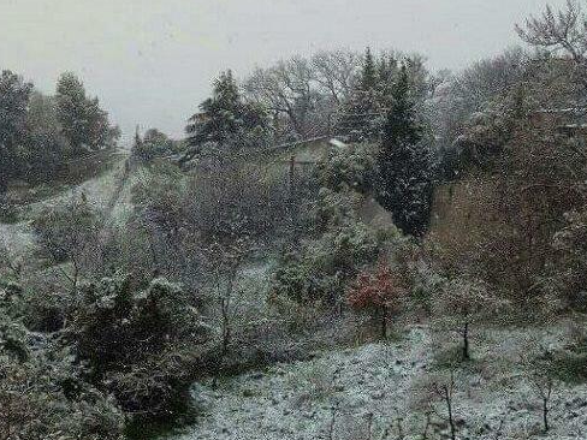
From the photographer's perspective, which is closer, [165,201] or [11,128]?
[165,201]

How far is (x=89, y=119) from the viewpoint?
112ft

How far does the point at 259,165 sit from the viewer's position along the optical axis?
24.8 meters

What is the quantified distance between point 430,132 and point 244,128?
25.3ft

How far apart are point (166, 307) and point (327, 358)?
340 cm

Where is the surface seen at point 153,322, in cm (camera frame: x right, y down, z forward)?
(-252, 185, 1407)

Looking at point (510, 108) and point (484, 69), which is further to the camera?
point (484, 69)

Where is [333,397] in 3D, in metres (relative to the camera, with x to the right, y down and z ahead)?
(0.66, 2.96, 13.31)

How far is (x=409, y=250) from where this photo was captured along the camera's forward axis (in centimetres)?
1860

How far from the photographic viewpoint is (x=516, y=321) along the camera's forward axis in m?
15.8

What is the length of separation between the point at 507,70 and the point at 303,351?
75.2 feet

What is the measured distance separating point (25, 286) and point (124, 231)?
5.62 meters

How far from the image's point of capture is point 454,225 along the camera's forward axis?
2114cm

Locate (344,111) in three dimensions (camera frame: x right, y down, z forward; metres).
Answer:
(1.99, -4.31, 31.72)

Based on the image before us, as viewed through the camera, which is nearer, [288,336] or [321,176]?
[288,336]

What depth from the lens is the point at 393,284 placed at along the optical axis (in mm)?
16503

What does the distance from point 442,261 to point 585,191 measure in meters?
3.80

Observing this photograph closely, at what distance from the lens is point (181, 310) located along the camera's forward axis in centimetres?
1433

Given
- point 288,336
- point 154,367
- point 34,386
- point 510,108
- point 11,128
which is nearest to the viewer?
point 34,386

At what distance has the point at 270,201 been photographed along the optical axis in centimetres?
2287

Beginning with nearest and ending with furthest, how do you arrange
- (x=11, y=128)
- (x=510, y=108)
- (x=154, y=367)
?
(x=154, y=367) < (x=510, y=108) < (x=11, y=128)

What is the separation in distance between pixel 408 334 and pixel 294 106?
24346mm

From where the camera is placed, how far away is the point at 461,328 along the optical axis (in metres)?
14.9
